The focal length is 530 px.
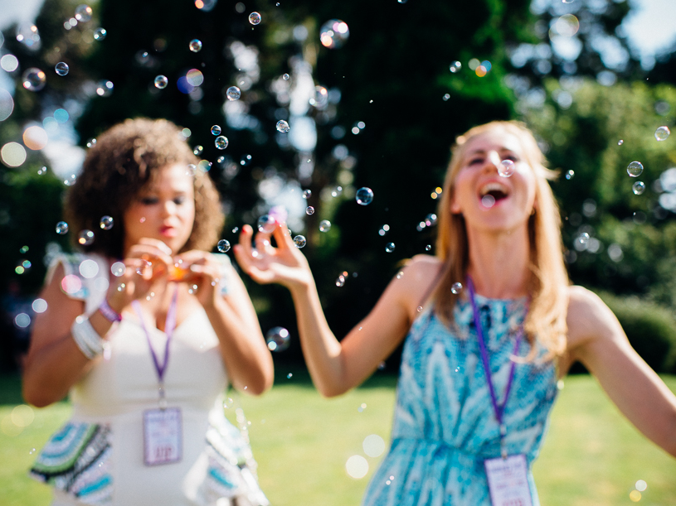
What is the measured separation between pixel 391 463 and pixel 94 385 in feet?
3.00

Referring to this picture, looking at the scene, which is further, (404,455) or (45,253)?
(45,253)

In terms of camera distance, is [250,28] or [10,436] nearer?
[10,436]

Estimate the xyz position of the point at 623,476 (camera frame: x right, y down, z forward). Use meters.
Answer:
(2.45, 1.93, 4.64)

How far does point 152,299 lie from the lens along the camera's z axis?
1792mm

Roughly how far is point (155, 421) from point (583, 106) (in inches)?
542

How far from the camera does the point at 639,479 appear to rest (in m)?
4.56

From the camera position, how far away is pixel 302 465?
474cm

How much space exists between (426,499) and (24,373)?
48.4 inches

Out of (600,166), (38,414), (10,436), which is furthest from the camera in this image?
(600,166)

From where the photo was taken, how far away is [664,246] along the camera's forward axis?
15.3 metres

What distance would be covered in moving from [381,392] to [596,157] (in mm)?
8247

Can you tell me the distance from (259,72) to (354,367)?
14.3 m

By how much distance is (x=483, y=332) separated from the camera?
1.58m

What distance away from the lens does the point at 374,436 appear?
5.60 metres

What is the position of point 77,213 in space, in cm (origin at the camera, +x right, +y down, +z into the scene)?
(-89, -14, 181)

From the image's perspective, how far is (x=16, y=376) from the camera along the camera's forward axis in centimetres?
1013

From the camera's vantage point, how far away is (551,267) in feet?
5.42

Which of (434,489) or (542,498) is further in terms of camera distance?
(542,498)

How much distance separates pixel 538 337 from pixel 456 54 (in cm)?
876

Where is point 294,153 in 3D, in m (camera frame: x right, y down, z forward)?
(-1.16, -2.63, 14.11)

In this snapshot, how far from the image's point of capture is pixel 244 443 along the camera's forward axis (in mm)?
1792

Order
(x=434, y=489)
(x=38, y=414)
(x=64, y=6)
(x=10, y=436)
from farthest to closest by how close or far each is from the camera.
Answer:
(x=64, y=6) > (x=38, y=414) > (x=10, y=436) > (x=434, y=489)
